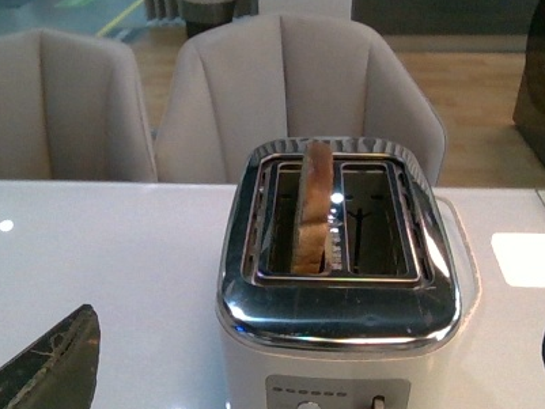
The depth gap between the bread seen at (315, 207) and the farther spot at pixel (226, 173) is 23.1 inches.
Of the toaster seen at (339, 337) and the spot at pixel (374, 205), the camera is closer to the toaster seen at (339, 337).
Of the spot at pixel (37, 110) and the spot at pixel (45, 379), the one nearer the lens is the spot at pixel (45, 379).
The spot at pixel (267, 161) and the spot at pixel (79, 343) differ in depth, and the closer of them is the spot at pixel (79, 343).
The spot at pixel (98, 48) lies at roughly 35.3 inches from the camera.
